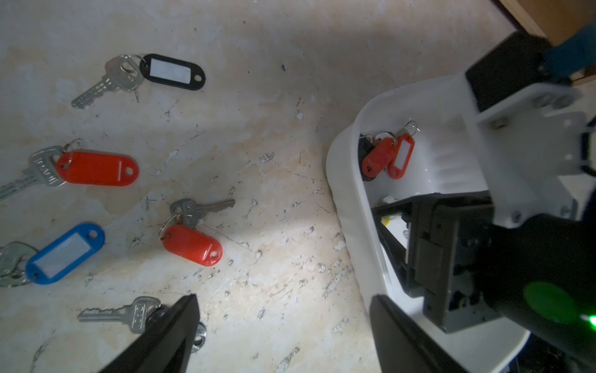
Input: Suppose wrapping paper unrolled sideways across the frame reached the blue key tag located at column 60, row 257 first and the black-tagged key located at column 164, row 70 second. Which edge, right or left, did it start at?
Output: left
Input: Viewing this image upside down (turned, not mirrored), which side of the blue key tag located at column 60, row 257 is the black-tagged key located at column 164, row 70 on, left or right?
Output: left
